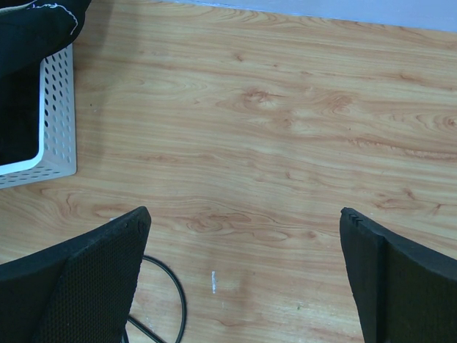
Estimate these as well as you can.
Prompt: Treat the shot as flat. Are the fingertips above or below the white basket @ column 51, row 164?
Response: Below

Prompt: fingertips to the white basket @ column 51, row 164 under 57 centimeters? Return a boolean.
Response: True

